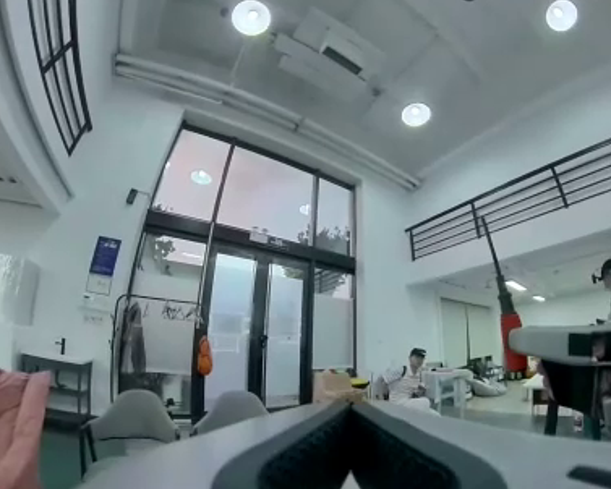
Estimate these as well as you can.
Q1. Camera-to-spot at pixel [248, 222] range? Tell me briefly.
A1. Roughly 3.94 m.

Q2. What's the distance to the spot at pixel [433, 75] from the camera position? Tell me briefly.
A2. Somewhere near 3.76 m.

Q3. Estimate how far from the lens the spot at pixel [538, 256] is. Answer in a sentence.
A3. It's roughly 2.85 m from the lens.

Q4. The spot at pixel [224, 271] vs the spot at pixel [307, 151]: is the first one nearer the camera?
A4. Yes.

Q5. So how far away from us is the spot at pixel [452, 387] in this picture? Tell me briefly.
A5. About 3.11 m.

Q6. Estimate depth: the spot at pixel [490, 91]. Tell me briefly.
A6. Estimated at 3.55 m.

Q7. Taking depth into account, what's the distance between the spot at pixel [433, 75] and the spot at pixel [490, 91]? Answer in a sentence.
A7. The distance is about 1.14 m.

